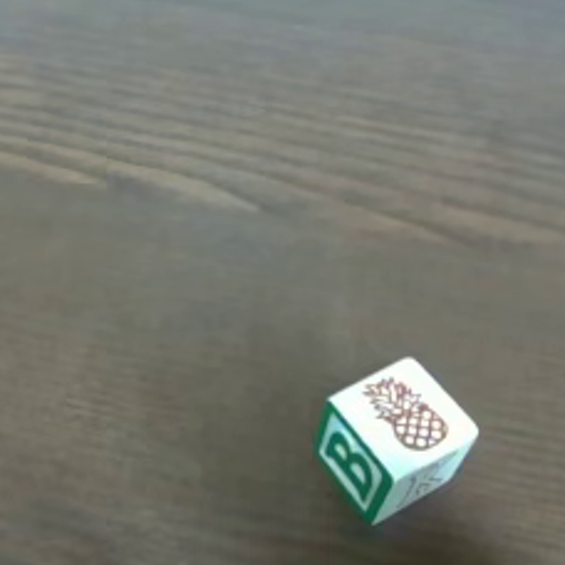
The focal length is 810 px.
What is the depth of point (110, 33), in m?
0.386
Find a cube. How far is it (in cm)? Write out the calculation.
Position in the image: (397, 432)
Edges: (336, 476), (447, 397)
Apparent size = sqrt((447 - 336)^2 + (476 - 397)^2) = 136 px
True size: about 3.8 cm
Distance from the camera = focal length * true size / apparent size = 810 * 3.8 / 136 = 22.6 cm
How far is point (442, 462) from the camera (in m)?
0.216
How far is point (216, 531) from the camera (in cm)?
22.7
